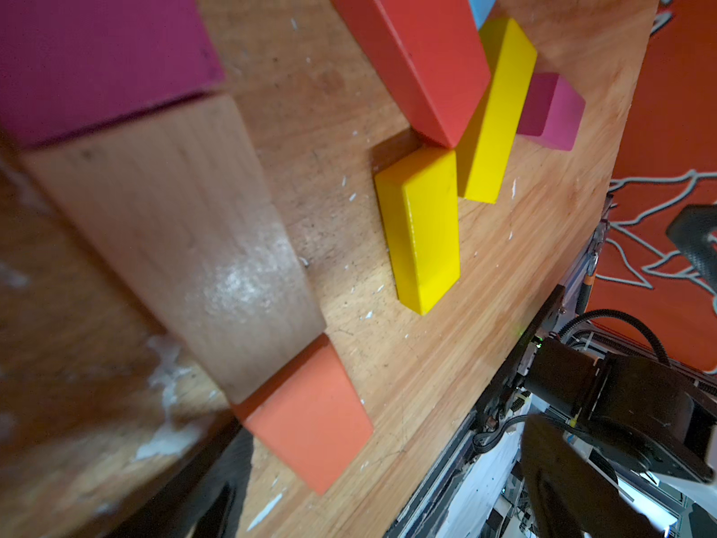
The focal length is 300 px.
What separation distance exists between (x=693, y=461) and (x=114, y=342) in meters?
0.39

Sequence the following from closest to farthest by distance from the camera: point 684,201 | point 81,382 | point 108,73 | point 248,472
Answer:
point 108,73 < point 81,382 < point 248,472 < point 684,201

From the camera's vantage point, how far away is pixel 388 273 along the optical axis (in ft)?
0.40

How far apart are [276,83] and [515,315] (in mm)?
268

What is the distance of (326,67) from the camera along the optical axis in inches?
3.01

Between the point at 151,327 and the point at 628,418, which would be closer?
the point at 151,327

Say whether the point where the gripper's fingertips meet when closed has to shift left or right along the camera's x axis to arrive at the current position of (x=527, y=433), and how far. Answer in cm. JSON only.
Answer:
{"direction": "right", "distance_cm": 4.2}

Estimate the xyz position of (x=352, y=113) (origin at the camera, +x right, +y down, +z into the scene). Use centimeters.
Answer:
(-0.1, -4.2, 8.6)

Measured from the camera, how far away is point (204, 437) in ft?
0.30

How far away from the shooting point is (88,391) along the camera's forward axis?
0.07m

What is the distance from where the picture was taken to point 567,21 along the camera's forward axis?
0.15 meters

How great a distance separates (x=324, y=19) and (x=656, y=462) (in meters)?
0.38

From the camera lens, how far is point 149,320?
7.1 cm

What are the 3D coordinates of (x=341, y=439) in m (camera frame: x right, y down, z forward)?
(-0.006, 0.059, 0.114)

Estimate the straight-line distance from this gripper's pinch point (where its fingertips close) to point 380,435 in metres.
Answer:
0.08

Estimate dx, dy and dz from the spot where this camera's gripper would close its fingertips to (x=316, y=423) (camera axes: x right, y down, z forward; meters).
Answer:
(-0.022, 0.000, 0.006)

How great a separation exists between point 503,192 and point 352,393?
5.31 inches

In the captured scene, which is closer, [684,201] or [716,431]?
[716,431]

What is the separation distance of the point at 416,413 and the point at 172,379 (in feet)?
0.49

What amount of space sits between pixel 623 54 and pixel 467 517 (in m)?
0.55

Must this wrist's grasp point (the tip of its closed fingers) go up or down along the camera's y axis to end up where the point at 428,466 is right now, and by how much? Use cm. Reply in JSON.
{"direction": "down", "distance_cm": 9.7}

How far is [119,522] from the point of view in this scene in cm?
8.3

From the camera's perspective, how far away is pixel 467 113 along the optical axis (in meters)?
0.10

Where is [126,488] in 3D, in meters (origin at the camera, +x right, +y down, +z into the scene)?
(-0.057, 0.051, 0.082)

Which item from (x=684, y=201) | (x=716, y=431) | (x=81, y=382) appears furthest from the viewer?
(x=684, y=201)

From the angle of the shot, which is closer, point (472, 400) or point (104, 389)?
point (104, 389)

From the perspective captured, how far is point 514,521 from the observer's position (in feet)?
2.08
